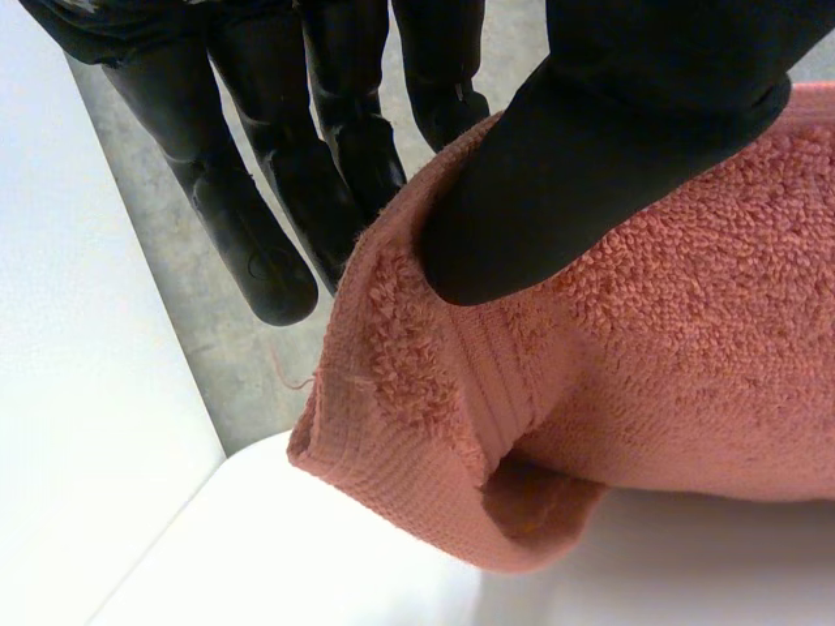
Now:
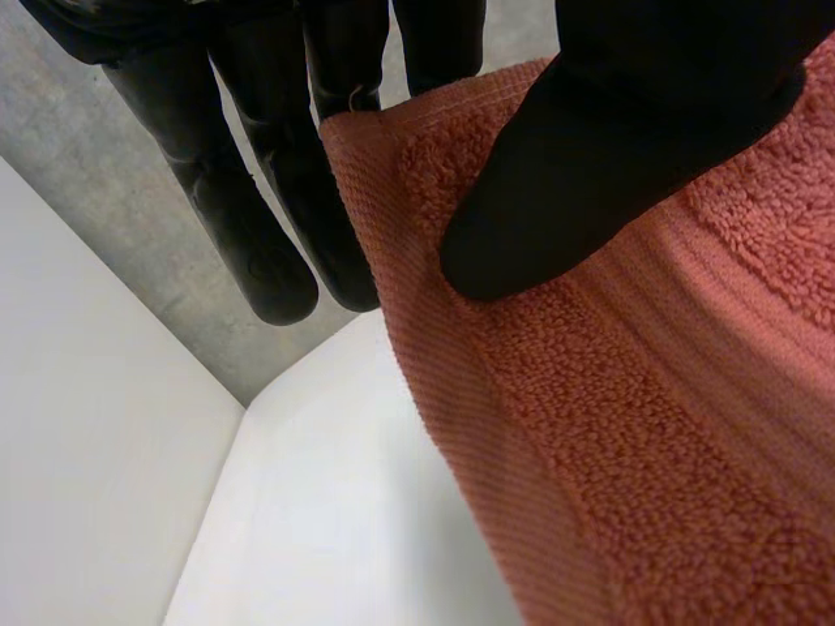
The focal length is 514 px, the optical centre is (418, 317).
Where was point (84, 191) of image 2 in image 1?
[170, 240]
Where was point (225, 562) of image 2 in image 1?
[160, 588]
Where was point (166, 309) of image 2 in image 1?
[195, 352]
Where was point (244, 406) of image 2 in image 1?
[227, 455]
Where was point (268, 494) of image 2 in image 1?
[217, 541]
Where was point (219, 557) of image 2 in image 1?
[157, 582]
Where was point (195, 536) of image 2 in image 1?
[143, 557]
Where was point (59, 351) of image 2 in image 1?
[101, 363]
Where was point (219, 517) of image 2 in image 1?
[170, 547]
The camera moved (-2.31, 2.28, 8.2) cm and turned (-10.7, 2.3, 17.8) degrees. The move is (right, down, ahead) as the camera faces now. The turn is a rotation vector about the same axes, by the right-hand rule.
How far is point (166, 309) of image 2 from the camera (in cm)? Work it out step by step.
In image 1: (195, 352)
Lens distortion: small
With the camera's turn undone = (195, 352) rotated by (10.7, -2.3, -17.8) degrees = (179, 328)
Parallax in y = 328 − 309 = 19 px
Pixels from centre = 328 − 317 = 11 px
Depth = (focal length × move down − pixels from centre × move ahead) / parallax = (514 × 2.28 − 11 × 8.2) / 19 = (1171.92 − 90.2) / 19 = 1081.72 / 19 = 56.9 cm
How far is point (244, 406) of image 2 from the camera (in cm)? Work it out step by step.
In image 1: (227, 455)
Lens distortion: small
With the camera's turn undone = (227, 455) rotated by (10.7, -2.3, -17.8) degrees = (248, 411)
Parallax in y = 411 − 406 = 5 px, too small to triangulate
Estimated depth ≈ 60.6 cm
